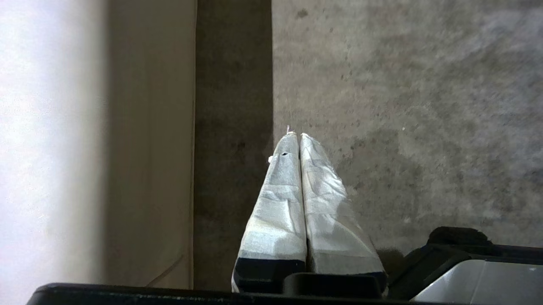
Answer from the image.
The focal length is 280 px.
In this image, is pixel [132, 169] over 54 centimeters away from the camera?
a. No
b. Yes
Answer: a
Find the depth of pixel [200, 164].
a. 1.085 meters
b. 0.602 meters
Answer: b
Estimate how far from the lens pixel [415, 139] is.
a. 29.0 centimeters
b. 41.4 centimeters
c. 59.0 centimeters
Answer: c
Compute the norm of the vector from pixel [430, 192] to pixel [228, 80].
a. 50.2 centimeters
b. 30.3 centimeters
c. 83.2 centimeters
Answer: a
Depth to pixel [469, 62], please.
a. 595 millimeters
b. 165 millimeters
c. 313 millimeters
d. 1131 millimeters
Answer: a
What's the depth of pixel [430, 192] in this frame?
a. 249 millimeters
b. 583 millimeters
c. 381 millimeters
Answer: b
